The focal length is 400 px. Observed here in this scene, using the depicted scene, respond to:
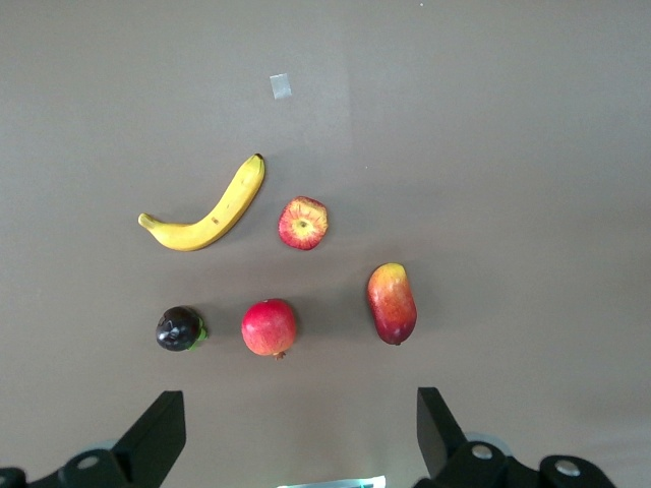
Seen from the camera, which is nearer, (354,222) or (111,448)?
(111,448)

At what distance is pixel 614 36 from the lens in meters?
0.535

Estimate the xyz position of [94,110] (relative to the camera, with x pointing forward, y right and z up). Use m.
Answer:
(0.529, -0.318, 0.187)

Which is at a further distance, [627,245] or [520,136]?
[627,245]

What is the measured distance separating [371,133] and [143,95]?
1.029 ft

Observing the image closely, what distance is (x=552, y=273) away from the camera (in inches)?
23.89

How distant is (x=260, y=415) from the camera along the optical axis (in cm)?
64.3

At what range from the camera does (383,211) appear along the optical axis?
575 mm

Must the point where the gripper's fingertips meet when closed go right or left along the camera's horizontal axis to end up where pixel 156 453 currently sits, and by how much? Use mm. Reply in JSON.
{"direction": "left", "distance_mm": 45}

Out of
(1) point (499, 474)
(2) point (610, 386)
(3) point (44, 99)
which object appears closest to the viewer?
(1) point (499, 474)

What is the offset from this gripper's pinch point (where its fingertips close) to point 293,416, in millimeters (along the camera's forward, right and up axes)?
(481, -48, -214)

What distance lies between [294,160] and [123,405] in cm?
47.6

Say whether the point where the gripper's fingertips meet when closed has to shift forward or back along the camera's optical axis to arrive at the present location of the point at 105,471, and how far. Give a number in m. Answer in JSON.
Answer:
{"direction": "back", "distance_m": 0.065}

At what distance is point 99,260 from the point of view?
57.5cm

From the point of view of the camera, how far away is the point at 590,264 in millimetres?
606

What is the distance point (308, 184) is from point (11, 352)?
20.67 inches

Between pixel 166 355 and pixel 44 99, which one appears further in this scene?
pixel 166 355

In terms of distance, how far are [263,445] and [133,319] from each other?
29.7 cm

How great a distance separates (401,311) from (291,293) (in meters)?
0.166

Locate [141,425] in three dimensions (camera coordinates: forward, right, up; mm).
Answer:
(123, -59, -56)

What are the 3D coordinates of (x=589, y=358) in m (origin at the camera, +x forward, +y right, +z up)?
(0.642, 0.429, -0.181)

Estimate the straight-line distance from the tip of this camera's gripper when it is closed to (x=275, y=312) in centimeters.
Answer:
39.7

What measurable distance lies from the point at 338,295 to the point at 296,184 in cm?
17.8

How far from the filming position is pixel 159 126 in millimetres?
537

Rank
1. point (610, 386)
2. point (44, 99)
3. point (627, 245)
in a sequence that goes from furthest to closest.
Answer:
point (610, 386)
point (627, 245)
point (44, 99)

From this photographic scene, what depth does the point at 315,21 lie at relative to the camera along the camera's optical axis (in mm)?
516

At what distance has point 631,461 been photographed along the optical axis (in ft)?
2.264
